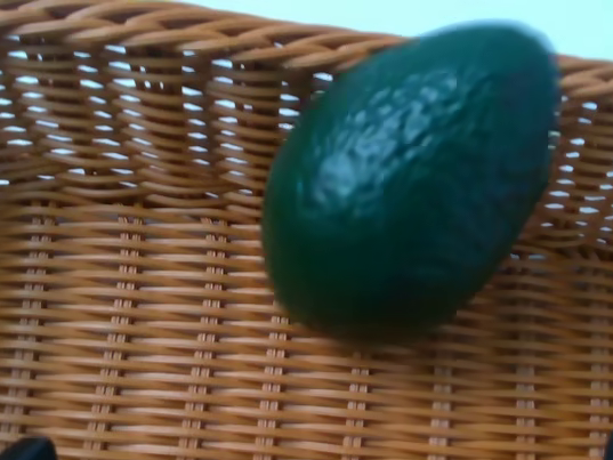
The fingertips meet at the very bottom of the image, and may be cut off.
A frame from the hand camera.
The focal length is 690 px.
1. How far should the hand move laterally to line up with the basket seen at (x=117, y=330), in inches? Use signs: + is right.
-2.5
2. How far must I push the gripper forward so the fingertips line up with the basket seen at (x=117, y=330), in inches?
3.8
